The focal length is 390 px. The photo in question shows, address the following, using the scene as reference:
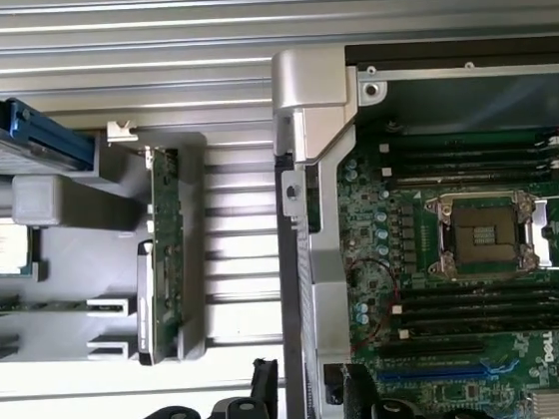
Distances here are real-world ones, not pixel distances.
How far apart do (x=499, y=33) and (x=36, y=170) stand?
435 millimetres

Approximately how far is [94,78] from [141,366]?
27.5 centimetres

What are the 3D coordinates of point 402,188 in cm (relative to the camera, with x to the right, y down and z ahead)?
(10.8, -1.9, 34.6)

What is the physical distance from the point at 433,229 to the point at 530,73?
0.167 meters

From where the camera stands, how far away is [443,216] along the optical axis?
0.342 m

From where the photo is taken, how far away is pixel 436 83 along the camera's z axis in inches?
8.31

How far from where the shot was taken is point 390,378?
331 millimetres

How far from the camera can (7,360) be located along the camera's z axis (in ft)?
1.140

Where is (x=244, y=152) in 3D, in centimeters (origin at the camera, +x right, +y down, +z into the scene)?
(-3.3, -5.3, 37.1)

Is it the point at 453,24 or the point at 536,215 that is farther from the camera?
the point at 453,24

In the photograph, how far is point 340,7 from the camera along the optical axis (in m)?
0.383

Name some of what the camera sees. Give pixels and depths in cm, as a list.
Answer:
- gpu [167,240]: 30.3 cm
- green motherboard [369,180]: 34.7 cm
- square chip [5,248]: 34.2 cm
- drive [19,142]: 24.9 cm
- slatted tabletop [161,40]: 37.9 cm
- grey tray [70,270]: 35.5 cm

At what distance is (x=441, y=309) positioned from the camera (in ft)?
1.098

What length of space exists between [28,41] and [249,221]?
0.274 m

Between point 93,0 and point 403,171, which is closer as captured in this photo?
point 403,171

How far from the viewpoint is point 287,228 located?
0.347 metres

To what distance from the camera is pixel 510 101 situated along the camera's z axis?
255 mm

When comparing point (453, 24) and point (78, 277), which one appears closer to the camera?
point (78, 277)
